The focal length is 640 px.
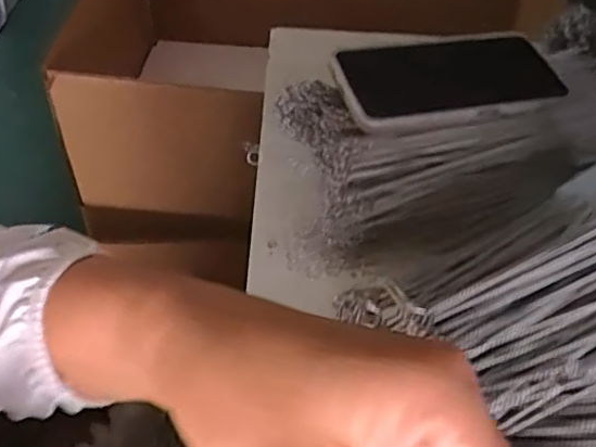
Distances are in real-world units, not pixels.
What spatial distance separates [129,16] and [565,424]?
3.368 ft

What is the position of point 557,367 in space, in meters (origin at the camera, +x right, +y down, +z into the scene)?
(0.116, 0.064, 0.287)

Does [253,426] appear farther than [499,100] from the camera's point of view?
No

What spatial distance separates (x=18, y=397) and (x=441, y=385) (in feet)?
0.554

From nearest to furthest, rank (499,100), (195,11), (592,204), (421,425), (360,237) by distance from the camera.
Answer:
(421,425) → (592,204) → (360,237) → (499,100) → (195,11)

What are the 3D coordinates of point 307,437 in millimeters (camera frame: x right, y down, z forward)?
(2, 52, 156)

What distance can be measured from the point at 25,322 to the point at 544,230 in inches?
10.52

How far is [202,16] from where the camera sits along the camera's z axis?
3.496ft

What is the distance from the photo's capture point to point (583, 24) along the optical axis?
1.739ft

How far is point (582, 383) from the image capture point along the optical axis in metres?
0.280

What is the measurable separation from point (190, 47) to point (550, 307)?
37.18 inches

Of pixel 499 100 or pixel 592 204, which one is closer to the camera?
pixel 592 204

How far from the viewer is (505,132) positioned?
1.392 feet

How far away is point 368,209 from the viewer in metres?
0.390

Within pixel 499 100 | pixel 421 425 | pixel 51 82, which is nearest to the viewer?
pixel 421 425

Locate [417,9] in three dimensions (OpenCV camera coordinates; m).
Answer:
(0.197, -0.354, 1.060)

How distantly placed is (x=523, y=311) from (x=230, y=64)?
90.5cm

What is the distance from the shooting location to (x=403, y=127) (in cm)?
41.4

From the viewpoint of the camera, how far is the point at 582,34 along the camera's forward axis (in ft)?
1.749

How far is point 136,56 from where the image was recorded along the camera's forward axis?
1.169 m

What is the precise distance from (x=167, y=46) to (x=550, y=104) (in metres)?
0.828

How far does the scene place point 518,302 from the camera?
1.008 feet
